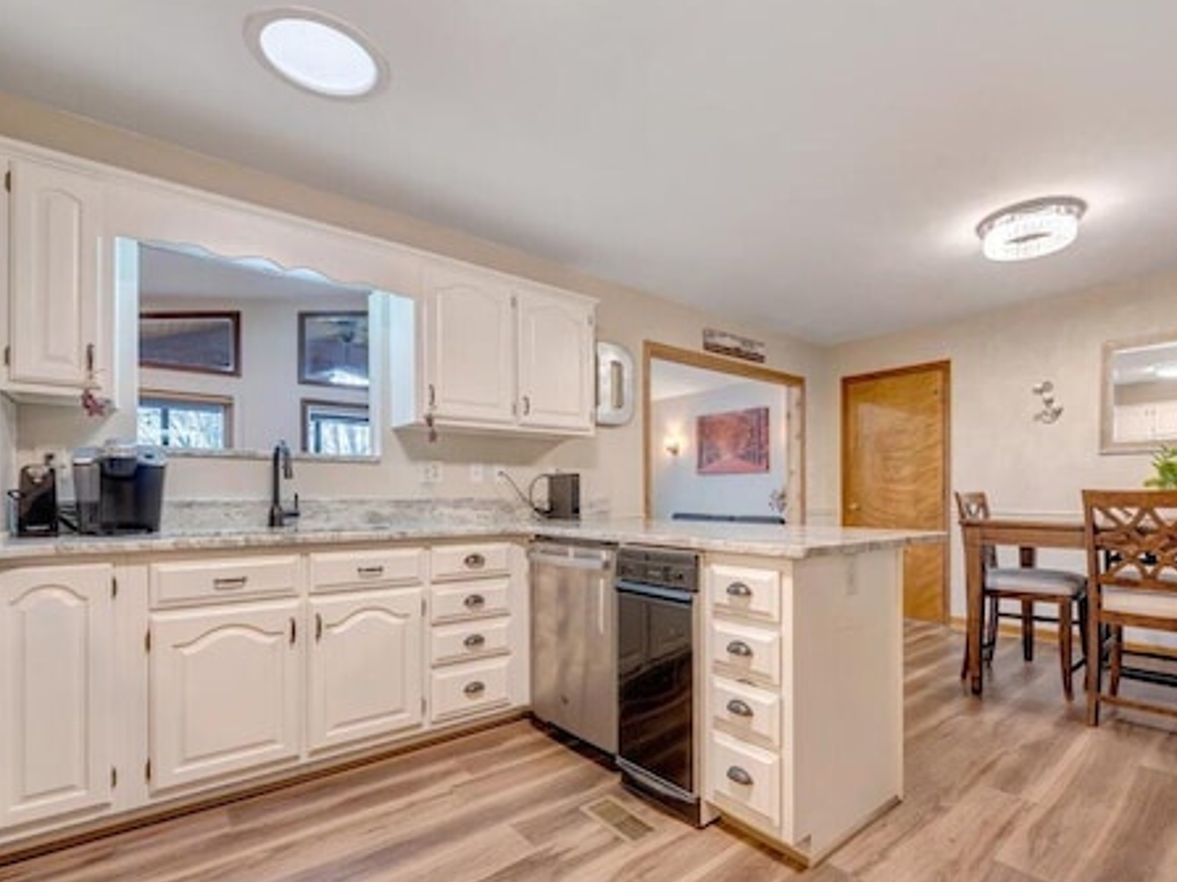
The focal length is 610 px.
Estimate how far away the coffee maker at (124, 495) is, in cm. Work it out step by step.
Endpoints: (72, 489), (164, 489)
Real size ≈ 29.5 cm
Size in pixels = 164 - 72 = 92 px
Depth = focal length × real size / size in pixels = 610 × 29.5 / 92 = 195.6 cm
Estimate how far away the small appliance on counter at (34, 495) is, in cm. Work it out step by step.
Endpoints: (35, 464), (37, 534)
Real size ≈ 21.8 cm
Size in pixels = √((37 - 35)² + (534 - 464)²) = 70 px
Depth = focal length × real size / size in pixels = 610 × 21.8 / 70 = 190.0 cm
